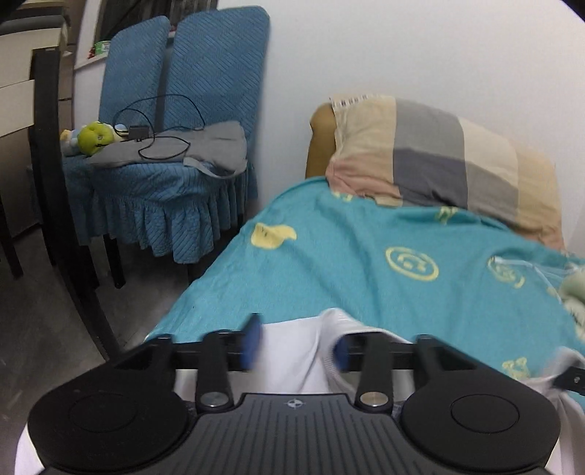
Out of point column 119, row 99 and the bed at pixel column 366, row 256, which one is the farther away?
point column 119, row 99
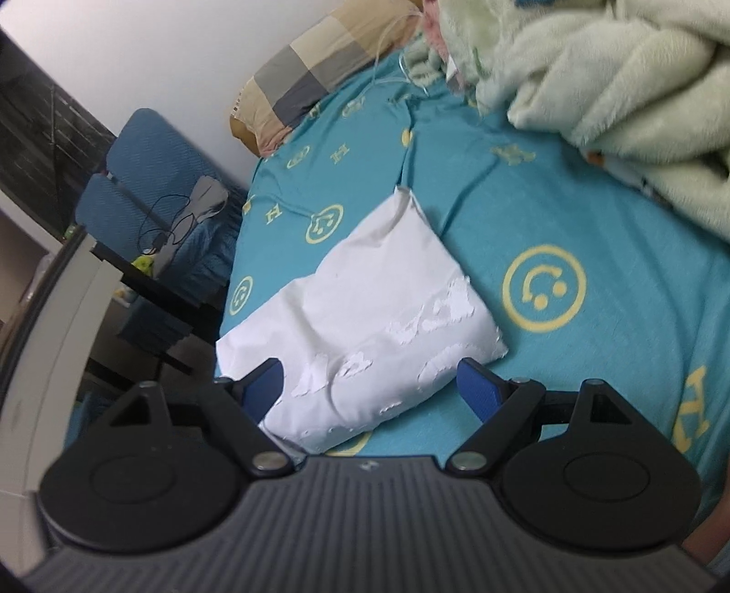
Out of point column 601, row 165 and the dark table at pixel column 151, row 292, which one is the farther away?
the dark table at pixel column 151, row 292
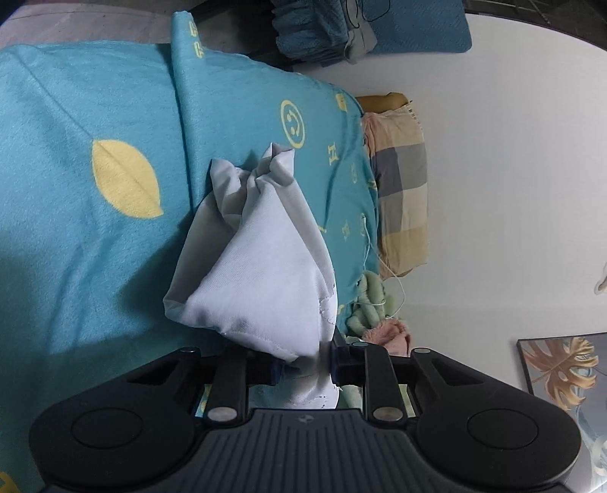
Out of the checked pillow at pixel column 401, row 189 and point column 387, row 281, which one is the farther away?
point column 387, row 281
